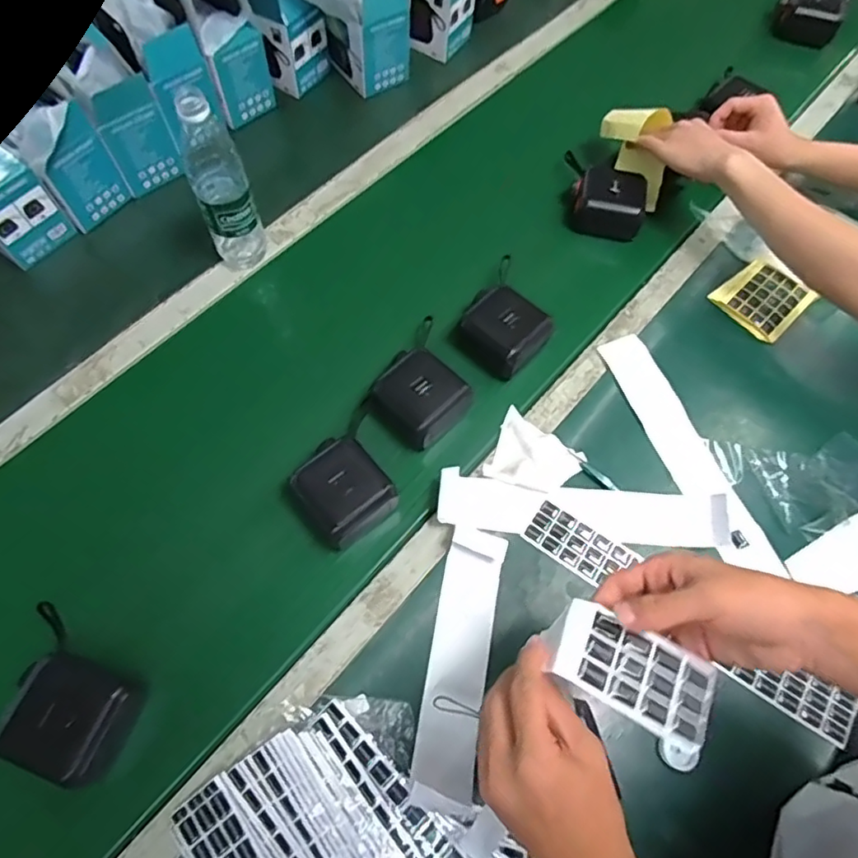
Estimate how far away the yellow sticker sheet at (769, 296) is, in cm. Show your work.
Edge pixels: (733, 275), (793, 323)
Real size ≈ 10.2 cm
Size in the image = √((793 - 733)² + (323 - 275)²) = 77 px
Focal length ≈ 570 px
Distance = focal length × real size / size in the image = 570 × 10.2 / 77 = 75.5 cm
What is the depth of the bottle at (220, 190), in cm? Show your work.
Edge pixels: (185, 87), (250, 269)
Real size ≈ 23.0 cm
Size in the image = √((250 - 185)² + (269 - 87)²) = 193 px
Distance = focal length × real size / size in the image = 570 × 23.0 / 193 = 67.9 cm
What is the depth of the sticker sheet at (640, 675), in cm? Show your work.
Edge pixels: (543, 631), (708, 722)
Real size ≈ 12.4 cm
Size in the image = √((708 - 543)² + (722 - 631)²) = 188 px
Distance = focal length × real size / size in the image = 570 × 12.4 / 188 = 37.6 cm
